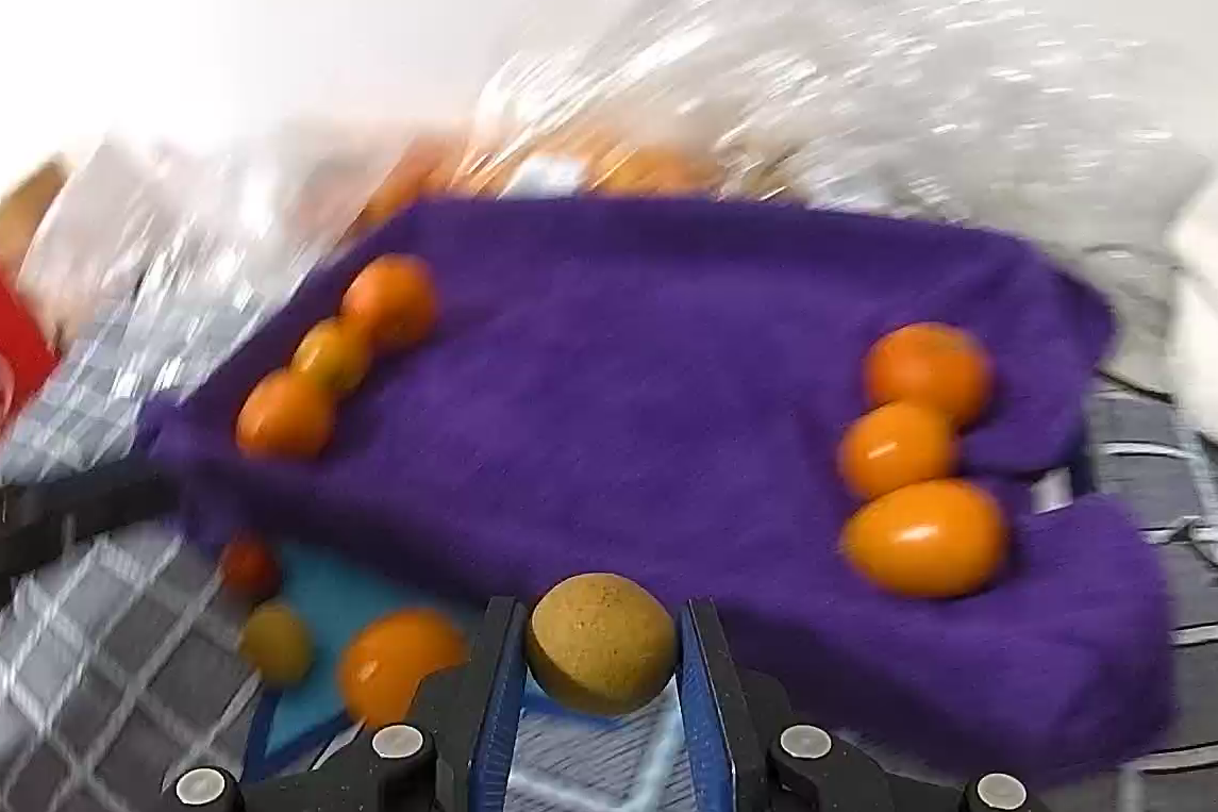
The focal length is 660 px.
The z-distance from the camera to the purple towel at (x=632, y=392) is twenty-five centimetres.
The real-world distance between the yellow-green round fruit at (x=602, y=646) and the purple towel at (x=632, y=392) is approximately sixteen centimetres.
The yellow-green round fruit at (x=602, y=646) has a depth from the camera of ten centimetres.
